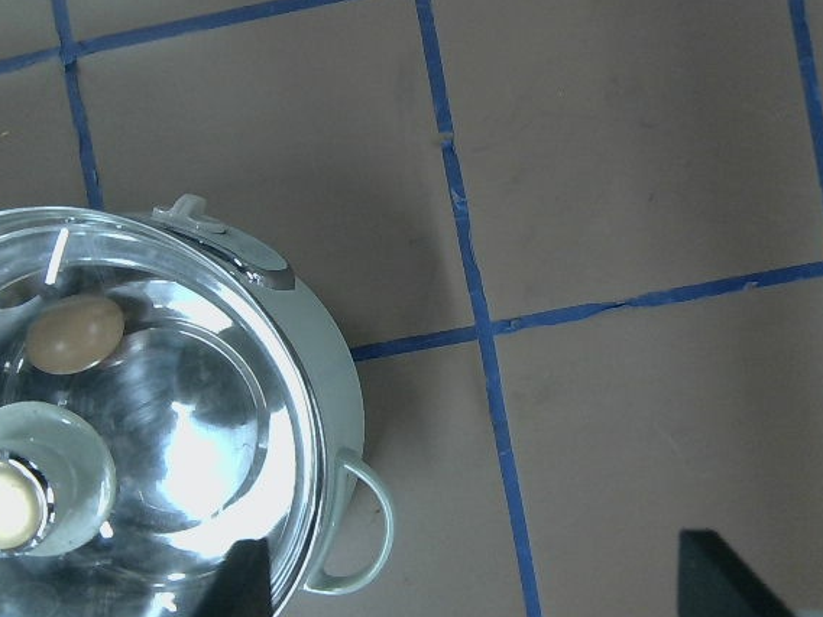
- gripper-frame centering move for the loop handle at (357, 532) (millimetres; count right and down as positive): [-55, 128]
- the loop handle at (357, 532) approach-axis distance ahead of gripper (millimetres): 284
